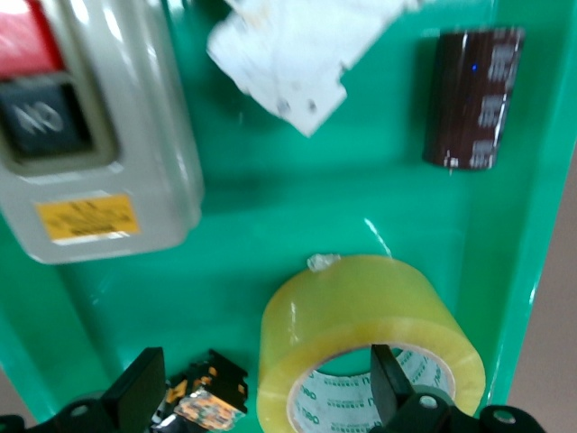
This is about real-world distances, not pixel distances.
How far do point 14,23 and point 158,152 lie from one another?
0.045 metres

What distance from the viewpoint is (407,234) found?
180 mm

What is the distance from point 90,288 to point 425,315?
0.168 metres

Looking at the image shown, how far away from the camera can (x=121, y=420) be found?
4.44 inches

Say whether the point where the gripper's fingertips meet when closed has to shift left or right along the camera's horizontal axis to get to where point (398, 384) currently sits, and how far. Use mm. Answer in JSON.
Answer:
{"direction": "right", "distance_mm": 46}

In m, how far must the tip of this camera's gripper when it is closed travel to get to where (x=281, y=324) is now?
0.014

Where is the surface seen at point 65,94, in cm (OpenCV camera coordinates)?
(-6.2, -3.5, 9.6)

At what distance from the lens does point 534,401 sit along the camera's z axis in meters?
0.246

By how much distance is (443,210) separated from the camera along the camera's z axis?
17.5 centimetres

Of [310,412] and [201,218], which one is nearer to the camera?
[201,218]

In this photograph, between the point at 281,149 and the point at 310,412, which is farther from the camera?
the point at 310,412

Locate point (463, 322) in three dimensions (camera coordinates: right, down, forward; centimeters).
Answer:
(10.1, 6.0, 20.3)

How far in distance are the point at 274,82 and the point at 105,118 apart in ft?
0.170

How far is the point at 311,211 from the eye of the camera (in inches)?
6.74

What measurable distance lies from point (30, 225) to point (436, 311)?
0.163 metres

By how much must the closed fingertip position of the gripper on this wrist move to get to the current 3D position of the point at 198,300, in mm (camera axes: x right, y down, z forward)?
(-40, -18, 27)

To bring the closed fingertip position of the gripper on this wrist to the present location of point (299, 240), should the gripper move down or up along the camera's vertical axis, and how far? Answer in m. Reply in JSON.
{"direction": "up", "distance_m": 0.052}

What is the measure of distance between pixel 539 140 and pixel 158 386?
7.23 inches

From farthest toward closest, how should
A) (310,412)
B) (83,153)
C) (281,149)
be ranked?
(310,412), (281,149), (83,153)

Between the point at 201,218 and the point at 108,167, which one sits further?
the point at 201,218

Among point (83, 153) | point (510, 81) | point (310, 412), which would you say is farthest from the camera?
point (310, 412)

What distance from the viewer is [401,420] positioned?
0.308 feet

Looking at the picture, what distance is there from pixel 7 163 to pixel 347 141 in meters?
0.123

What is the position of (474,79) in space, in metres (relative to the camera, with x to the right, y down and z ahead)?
(0.066, -0.051, 0.125)

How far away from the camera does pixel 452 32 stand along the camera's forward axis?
12.7 cm

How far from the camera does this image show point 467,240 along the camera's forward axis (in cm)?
18.3

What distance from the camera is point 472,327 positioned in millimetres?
197
